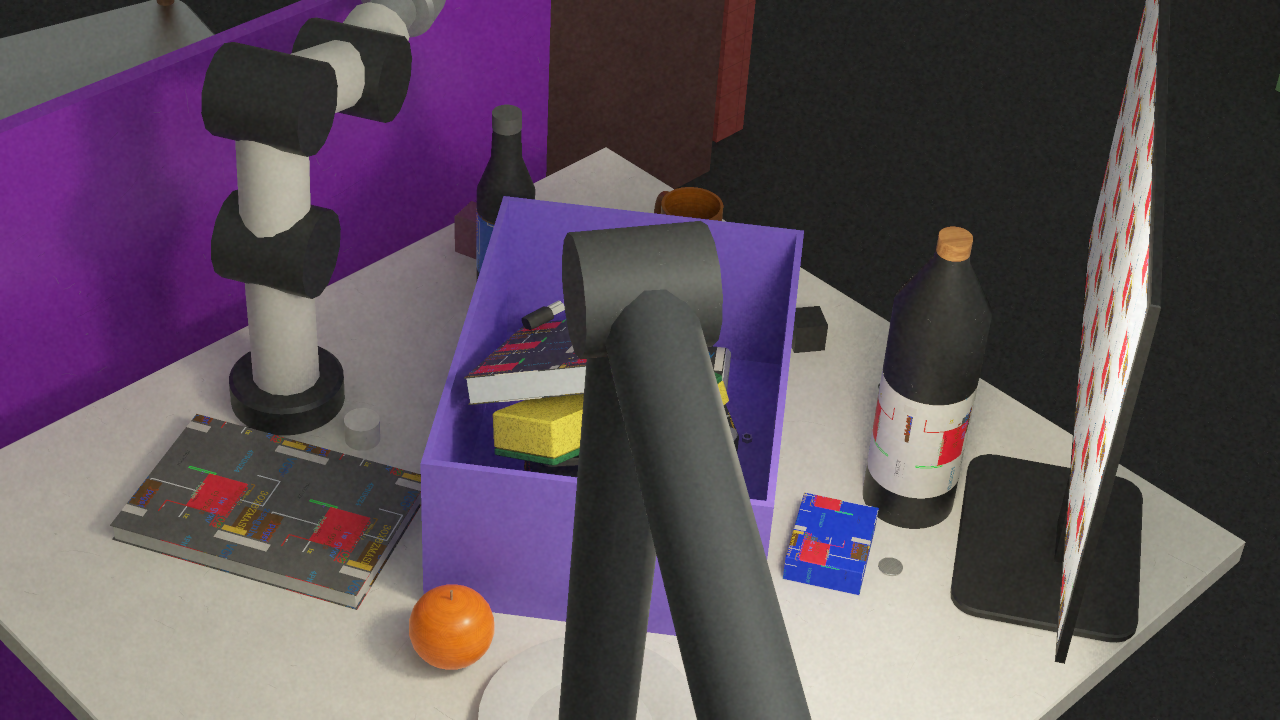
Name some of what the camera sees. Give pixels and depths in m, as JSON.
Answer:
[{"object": "sponge", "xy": [539, 429], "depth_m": 1.776}, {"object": "cube", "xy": [809, 330], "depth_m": 2.134}]

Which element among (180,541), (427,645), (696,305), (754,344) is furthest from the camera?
(754,344)

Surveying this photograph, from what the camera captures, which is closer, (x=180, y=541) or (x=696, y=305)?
(x=696, y=305)

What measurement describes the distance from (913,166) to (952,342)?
6.966 feet

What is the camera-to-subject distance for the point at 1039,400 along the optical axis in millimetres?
3378

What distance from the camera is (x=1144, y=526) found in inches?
77.72

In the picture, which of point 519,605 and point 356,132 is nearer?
point 519,605

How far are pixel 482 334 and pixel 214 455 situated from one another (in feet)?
0.914

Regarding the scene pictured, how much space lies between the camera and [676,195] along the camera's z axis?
2.185 m

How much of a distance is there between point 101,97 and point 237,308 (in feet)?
1.160

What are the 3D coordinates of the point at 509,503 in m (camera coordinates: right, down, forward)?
(-0.111, 0.122, 1.756)

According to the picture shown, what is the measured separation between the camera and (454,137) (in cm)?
240.3

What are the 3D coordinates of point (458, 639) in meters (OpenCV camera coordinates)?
(-0.154, 0.237, 1.746)

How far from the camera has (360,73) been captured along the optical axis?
76.48 inches

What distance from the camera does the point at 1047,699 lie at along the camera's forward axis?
1798 millimetres

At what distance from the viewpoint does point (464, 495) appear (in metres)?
1.756

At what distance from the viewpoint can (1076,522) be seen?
1649mm

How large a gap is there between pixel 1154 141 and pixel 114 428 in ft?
3.380
